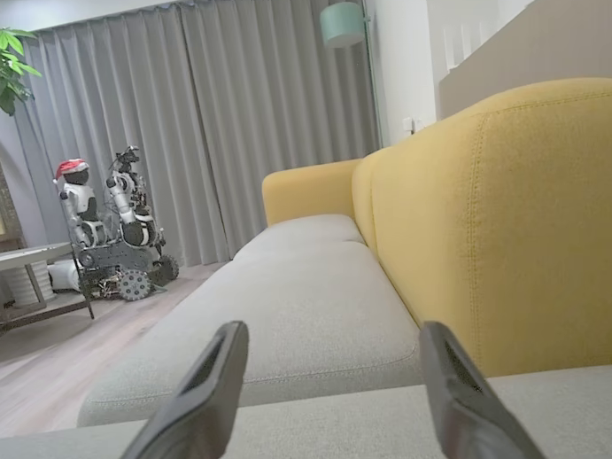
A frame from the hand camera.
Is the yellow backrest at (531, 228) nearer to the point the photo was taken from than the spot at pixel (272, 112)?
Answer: Yes
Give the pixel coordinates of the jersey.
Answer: Not in this picture
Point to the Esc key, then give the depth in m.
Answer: Not in the image
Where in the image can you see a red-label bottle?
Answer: Not in view
